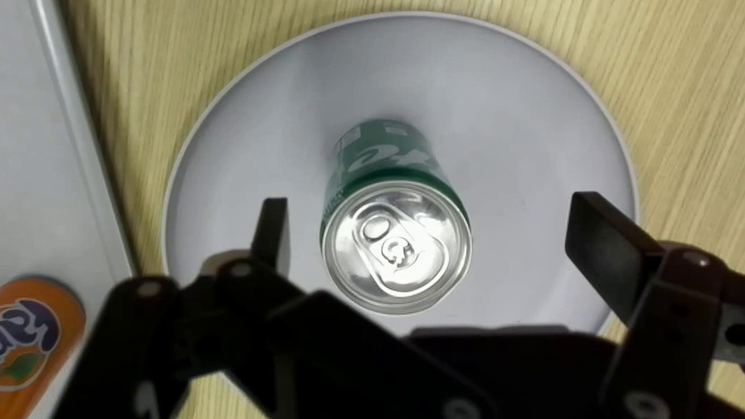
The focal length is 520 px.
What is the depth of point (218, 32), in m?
0.269
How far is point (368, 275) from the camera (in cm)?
19.3
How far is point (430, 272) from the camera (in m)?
0.192
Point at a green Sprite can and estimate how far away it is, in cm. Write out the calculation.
Position in the image: (394, 222)
Endpoints: (322, 256), (449, 184)
Span in the image = sqrt((449 - 322)^2 + (256 - 184)^2) = 146 px
Actual span: about 5.4 cm
Depth = focal length * actual span / span in the image = 520 * 5.4 / 146 = 19.2 cm
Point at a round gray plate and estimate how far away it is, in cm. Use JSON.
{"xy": [438, 71], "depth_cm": 27.2}
